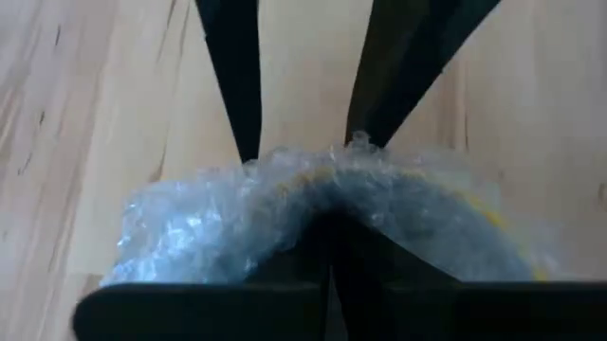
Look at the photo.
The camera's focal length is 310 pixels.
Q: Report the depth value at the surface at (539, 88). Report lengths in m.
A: The depth of the surface at (539, 88) is 0.181 m.
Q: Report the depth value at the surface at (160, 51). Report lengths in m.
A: The depth of the surface at (160, 51) is 0.178 m.
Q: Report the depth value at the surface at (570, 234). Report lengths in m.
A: The depth of the surface at (570, 234) is 0.170 m.
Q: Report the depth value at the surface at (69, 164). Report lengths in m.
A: The depth of the surface at (69, 164) is 0.167 m.
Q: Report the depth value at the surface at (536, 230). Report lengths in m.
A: The depth of the surface at (536, 230) is 0.169 m.
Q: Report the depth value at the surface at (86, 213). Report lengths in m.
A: The depth of the surface at (86, 213) is 0.164 m.
